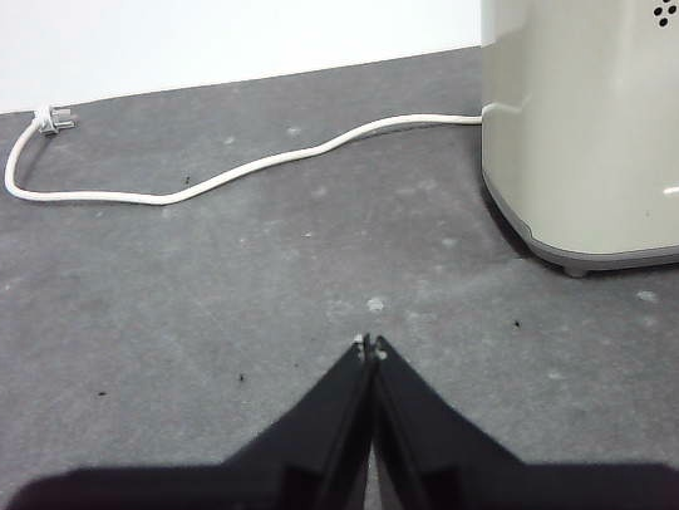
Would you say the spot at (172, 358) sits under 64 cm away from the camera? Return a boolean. true
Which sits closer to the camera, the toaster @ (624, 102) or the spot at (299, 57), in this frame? toaster @ (624, 102)
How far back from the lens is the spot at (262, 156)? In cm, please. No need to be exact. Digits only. 52
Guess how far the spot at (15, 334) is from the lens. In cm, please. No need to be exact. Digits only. 35
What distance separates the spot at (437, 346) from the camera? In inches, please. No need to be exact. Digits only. 11
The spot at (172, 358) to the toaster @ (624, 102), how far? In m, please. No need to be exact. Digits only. 0.26
